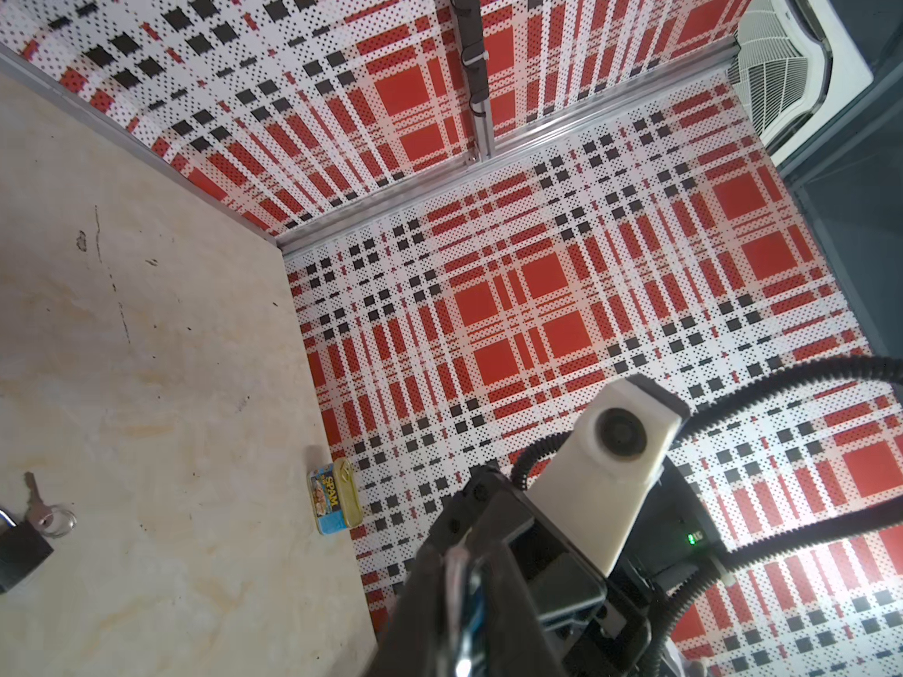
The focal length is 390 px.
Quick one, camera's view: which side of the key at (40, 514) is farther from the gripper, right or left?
left

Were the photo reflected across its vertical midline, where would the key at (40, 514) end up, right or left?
right

